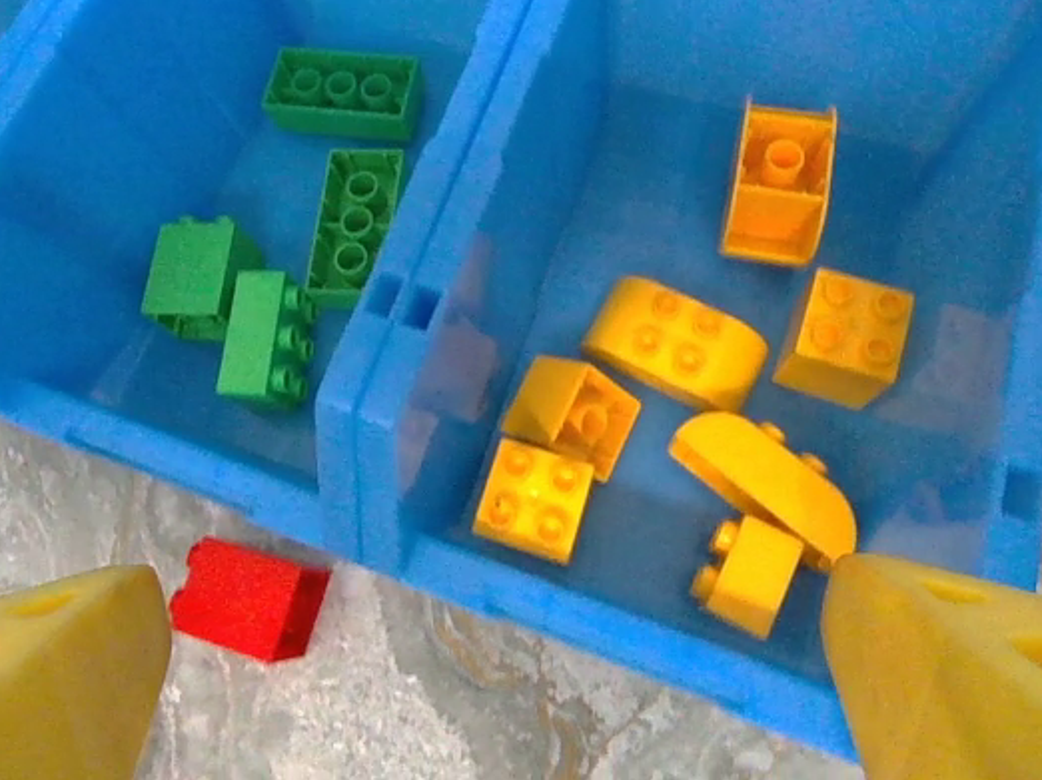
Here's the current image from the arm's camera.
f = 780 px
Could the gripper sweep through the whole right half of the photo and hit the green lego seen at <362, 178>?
no

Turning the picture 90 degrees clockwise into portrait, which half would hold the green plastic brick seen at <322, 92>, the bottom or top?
top

